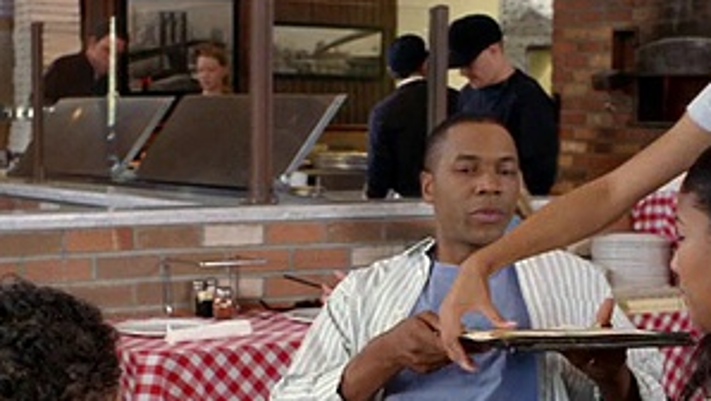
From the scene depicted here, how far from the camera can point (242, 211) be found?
4.96 m

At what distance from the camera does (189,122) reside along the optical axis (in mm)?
6577

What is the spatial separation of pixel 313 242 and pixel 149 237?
0.57 meters

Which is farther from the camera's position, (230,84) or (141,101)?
(230,84)

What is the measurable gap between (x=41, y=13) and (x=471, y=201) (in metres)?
11.1

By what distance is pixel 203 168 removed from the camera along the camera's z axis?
611 centimetres

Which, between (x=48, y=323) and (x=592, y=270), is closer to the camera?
(x=48, y=323)

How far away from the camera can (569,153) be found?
10993 millimetres

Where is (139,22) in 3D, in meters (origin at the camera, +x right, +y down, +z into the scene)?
(-1.85, -1.52, 14.21)

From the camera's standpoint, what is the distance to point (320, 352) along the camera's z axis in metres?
3.12

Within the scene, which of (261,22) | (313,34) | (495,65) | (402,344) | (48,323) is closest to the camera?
(48,323)

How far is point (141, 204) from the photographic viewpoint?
18.0 ft

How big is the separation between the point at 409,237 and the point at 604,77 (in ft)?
18.2

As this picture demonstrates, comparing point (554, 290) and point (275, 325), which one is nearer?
point (554, 290)

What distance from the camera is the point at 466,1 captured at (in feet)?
52.0

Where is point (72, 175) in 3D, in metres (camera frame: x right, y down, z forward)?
(-1.26, -0.11, 7.33)

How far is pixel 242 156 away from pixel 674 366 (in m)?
2.00

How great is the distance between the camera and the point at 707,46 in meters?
9.86

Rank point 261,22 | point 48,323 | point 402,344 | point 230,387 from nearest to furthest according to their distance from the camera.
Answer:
point 48,323, point 402,344, point 230,387, point 261,22

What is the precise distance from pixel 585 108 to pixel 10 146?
146 inches

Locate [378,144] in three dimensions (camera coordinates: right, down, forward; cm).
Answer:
(9, -21, 631)

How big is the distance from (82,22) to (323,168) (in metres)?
5.06

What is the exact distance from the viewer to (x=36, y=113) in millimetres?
7062
